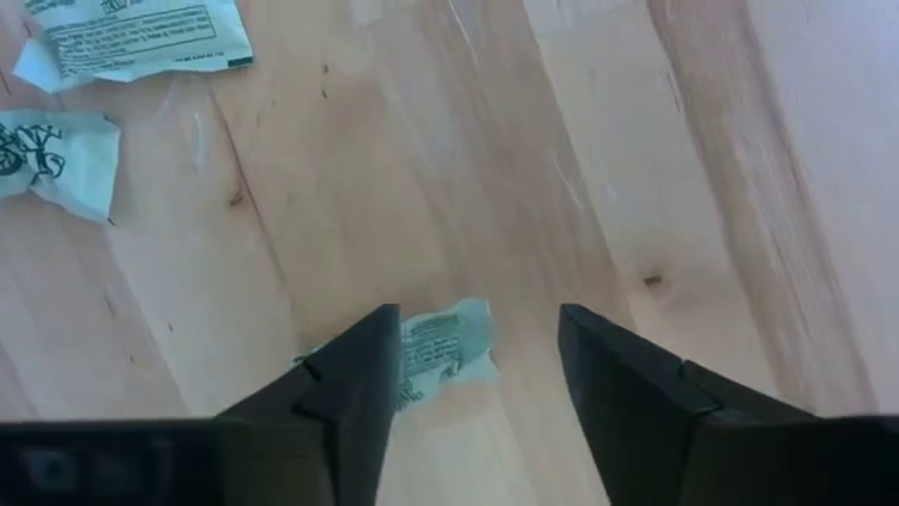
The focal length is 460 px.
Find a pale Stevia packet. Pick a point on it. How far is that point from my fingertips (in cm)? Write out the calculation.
Where the fingertips would meet: at (492, 328), depth: about 10.9 cm
Pale Stevia packet: at (58, 145), depth: about 12.1 cm
Forward = object depth - fingertip depth = 12.1 - 10.9 = 1.2 cm
Right of the fingertips: about -11.4 cm
Down from the fingertips: about -4.6 cm
Distance = sqrt(forward^2 + right^2 + down^2) = sqrt(1.2^2 + (-11.4)^2 + (-4.6)^2) = 12.4 cm
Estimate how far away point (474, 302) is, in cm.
13.0
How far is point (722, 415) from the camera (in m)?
0.061
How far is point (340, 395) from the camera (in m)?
0.064
